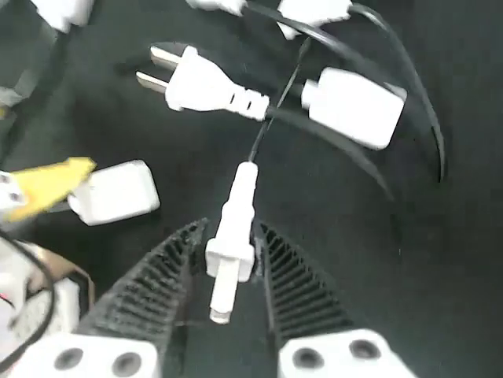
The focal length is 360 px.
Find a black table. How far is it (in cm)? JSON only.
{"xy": [440, 261], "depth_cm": 22.9}
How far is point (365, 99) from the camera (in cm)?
20.1
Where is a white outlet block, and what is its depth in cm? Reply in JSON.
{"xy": [355, 106], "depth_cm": 20.3}
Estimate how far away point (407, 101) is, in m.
0.220
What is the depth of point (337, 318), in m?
0.087
